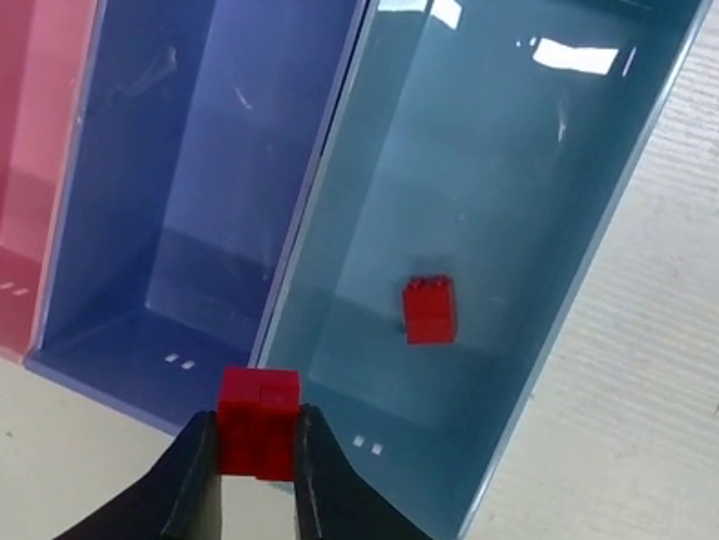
Taking depth into account, the surface at <449, 155> and the surface at <590, 436> are 11.2 cm apart.
The segment joining the surface at <484, 469> and the surface at <612, 298> has a length of 8.5 cm.
Seen from the camera, the surface at <645, 519> lies at a depth of 26.5 cm.
